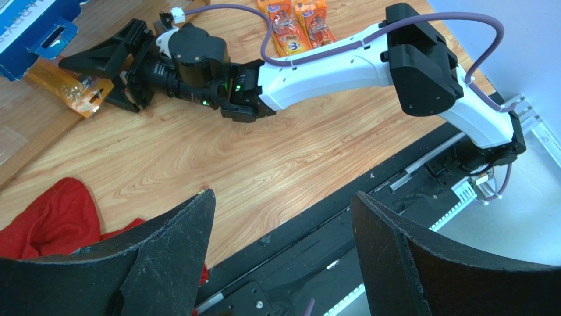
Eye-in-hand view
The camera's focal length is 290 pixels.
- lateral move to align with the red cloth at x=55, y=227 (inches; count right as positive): -12.3
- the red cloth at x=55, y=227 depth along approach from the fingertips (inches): 3.6
